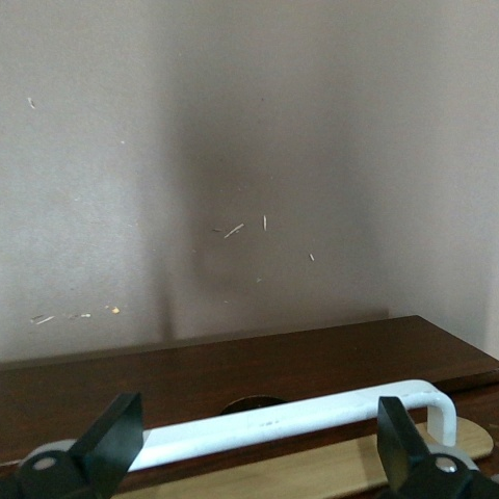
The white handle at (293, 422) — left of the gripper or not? no
